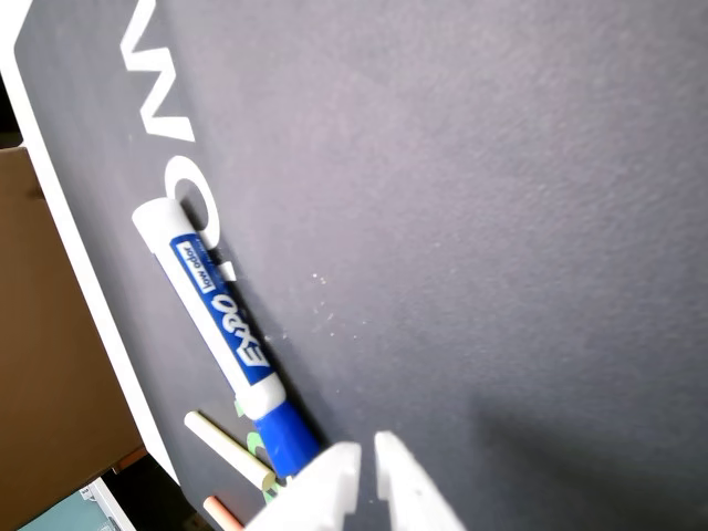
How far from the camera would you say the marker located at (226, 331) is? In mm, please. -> around 143 mm
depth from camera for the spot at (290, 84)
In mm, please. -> around 96 mm
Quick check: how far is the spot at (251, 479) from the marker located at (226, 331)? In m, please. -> around 0.098 m
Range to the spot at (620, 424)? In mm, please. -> around 70 mm
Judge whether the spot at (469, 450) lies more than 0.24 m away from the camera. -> no
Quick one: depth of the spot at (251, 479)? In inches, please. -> around 7.7 in
